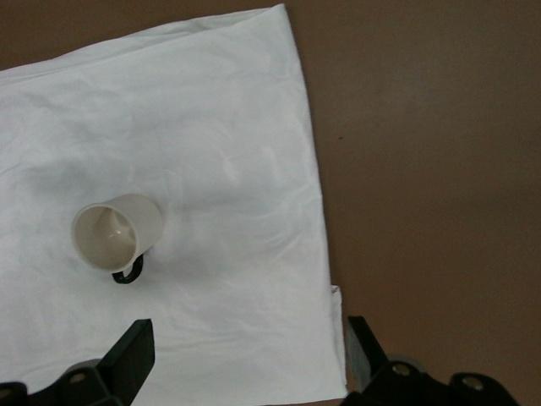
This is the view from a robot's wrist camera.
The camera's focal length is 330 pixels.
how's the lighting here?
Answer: Dim, a bit darker toward the edges
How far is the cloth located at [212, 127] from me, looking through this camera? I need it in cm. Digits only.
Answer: 47.7
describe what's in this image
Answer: A white mug with a black handle lies on its side on a white cloth over a brown surface, with two black gripper fingers at the bottom edge.
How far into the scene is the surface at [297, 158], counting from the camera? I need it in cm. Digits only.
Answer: 47.9
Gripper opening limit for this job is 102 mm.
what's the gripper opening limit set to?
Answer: The gripper opening limit is 102 mm.
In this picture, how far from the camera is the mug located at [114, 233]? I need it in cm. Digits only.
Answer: 49.6
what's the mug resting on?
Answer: The mug is lying on a white cloth.
